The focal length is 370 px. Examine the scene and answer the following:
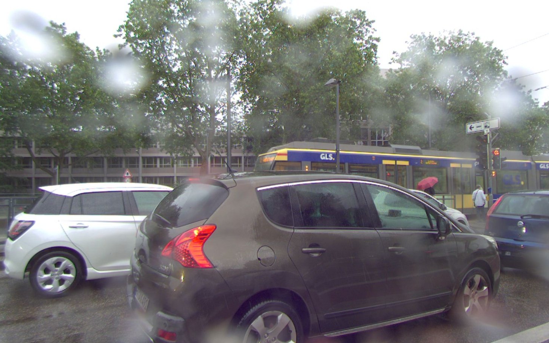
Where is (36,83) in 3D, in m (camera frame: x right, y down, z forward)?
(-27.02, -9.56, 42.01)

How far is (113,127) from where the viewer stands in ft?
170

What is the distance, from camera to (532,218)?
6096 mm

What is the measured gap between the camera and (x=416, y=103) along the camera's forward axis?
147 feet

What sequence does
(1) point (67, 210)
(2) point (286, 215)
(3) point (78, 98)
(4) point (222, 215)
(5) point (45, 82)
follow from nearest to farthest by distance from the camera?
(4) point (222, 215) → (2) point (286, 215) → (1) point (67, 210) → (5) point (45, 82) → (3) point (78, 98)

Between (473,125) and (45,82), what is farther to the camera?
(45,82)

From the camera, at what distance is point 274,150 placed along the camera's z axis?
46.7 feet

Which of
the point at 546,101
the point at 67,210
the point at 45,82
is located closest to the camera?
the point at 67,210

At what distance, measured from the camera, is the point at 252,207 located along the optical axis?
9.45 feet

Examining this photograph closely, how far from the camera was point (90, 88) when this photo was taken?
45.5m

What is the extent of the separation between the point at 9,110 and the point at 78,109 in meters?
7.12

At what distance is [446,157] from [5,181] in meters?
58.7

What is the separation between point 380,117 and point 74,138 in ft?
143

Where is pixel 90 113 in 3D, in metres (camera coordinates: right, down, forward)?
(-22.30, -6.76, 44.78)

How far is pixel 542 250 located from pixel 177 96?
29641 millimetres

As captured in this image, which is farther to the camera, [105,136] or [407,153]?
[105,136]

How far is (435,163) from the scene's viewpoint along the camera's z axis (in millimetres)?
17713

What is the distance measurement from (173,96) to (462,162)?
77.5ft

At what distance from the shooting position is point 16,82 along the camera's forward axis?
136 feet

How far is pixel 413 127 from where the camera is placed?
42464mm

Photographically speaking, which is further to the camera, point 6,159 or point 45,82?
point 6,159

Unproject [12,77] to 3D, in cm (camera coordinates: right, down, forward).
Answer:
(-2920, -1009, 4131)

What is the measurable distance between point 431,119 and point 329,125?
54.0 ft
